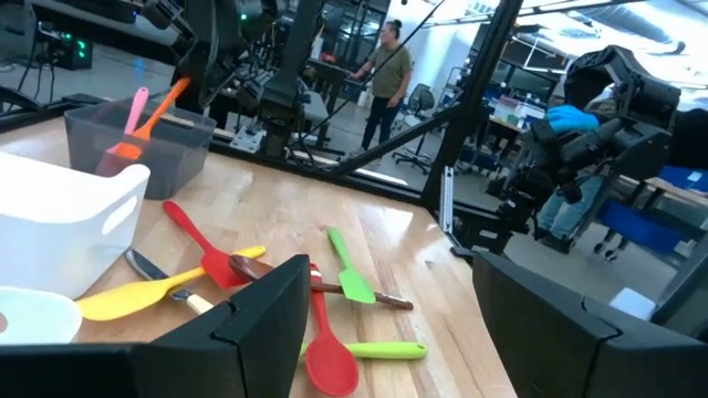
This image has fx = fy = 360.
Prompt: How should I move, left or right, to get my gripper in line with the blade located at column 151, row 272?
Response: Left.

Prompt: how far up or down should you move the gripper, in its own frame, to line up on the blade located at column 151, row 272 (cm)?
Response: Down 12 centimeters.

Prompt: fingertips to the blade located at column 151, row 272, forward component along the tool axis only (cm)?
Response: Approx. 20 centimeters.

